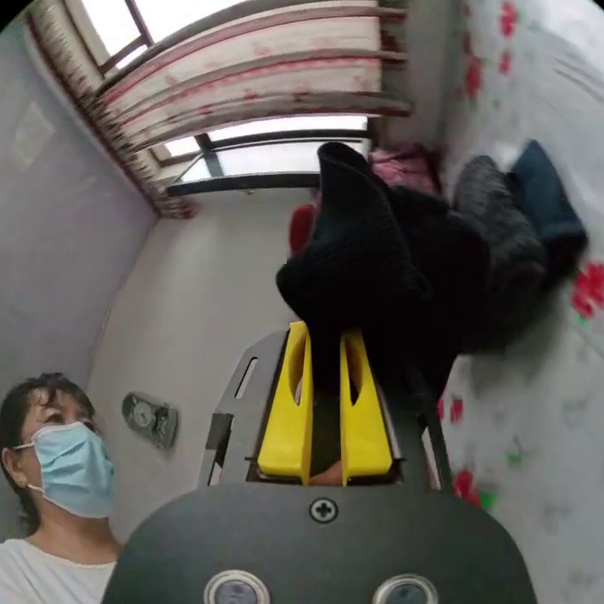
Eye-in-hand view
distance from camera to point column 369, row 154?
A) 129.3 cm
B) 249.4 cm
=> A
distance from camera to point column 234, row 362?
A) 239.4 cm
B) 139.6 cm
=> B
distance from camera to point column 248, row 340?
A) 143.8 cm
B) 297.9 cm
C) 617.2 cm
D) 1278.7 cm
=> A
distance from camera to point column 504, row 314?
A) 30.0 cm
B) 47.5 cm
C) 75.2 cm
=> A
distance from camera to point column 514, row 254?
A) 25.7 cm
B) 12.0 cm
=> A
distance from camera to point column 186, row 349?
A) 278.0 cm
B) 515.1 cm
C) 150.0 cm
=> C
